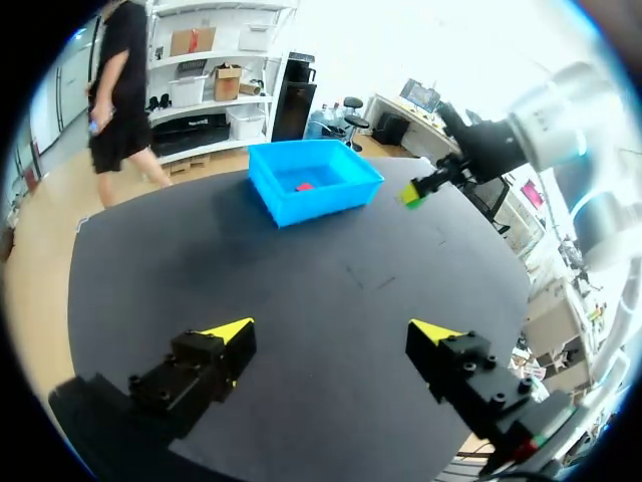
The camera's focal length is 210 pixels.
Q1. If you measured from the camera, would pixel (x=224, y=152) or pixel (x=358, y=109) be closer?
Options: pixel (x=224, y=152) | pixel (x=358, y=109)
A1. pixel (x=224, y=152)

Q2. Find which of pixel (x=168, y=153) and pixel (x=416, y=286) lies farther from the camera.
Options: pixel (x=416, y=286) | pixel (x=168, y=153)
A2. pixel (x=168, y=153)

Q3. Does pixel (x=358, y=115) sit beyond the 5000 mm mark from the camera?
Options: No | Yes
A3. No

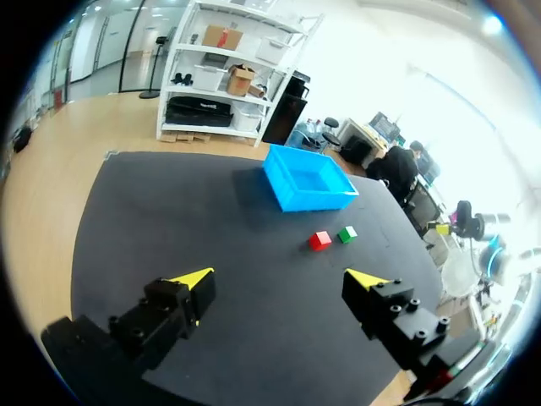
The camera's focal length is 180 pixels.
Q4. If you measured from the camera, would pixel (x=195, y=331) or pixel (x=362, y=226) be closer?
Options: pixel (x=362, y=226) | pixel (x=195, y=331)
A4. pixel (x=195, y=331)

Q5. Find which of pixel (x=379, y=268) and pixel (x=191, y=282) lies farther from the camera.
Options: pixel (x=379, y=268) | pixel (x=191, y=282)
A5. pixel (x=379, y=268)

Q6. Does pixel (x=342, y=86) sit beyond the 4000 mm mark from the camera?
Options: Yes | No
A6. No

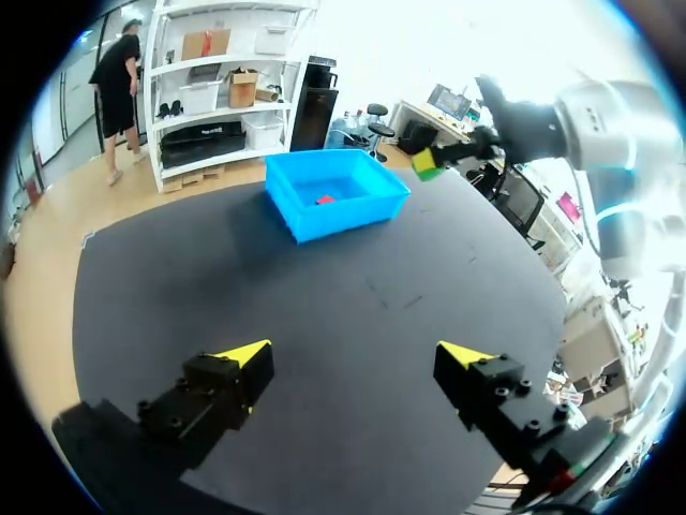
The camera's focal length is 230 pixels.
Q7. If you measured from the camera, would pixel (x=394, y=340) or pixel (x=367, y=119) be closer?
Options: pixel (x=367, y=119) | pixel (x=394, y=340)
A7. pixel (x=394, y=340)

Q8. Find which of pixel (x=416, y=104) and pixel (x=352, y=450) lies farther from the camera.
Options: pixel (x=352, y=450) | pixel (x=416, y=104)
A8. pixel (x=416, y=104)

Q9. Does pixel (x=317, y=410) sit beyond the 390 mm mark from the camera?
Options: No | Yes
A9. No

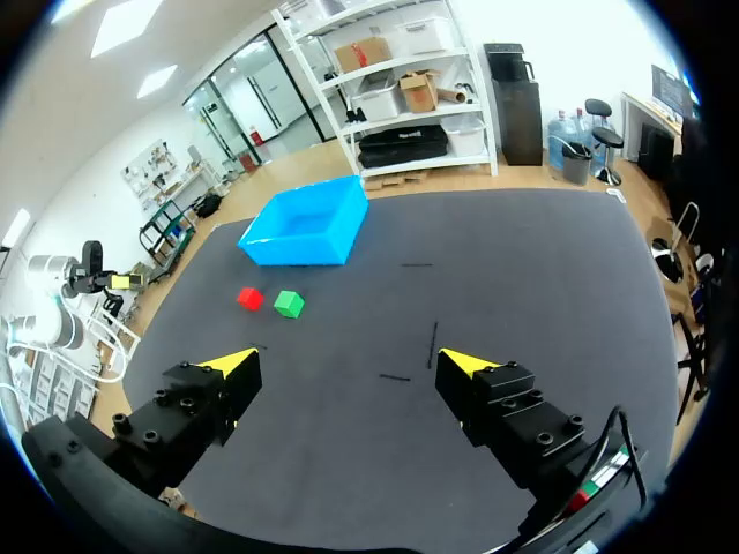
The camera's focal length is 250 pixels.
Q10. If you measured from the camera, would pixel (x=472, y=150) or pixel (x=303, y=372) be closer?
Options: pixel (x=303, y=372) | pixel (x=472, y=150)
A10. pixel (x=303, y=372)

Q11. Find which of pixel (x=243, y=191) and pixel (x=564, y=248) lies farther from the camera.
Options: pixel (x=564, y=248) | pixel (x=243, y=191)
A11. pixel (x=243, y=191)

Q12. Does pixel (x=344, y=448) sit beyond the 100 mm mark from the camera?
Options: No | Yes
A12. Yes

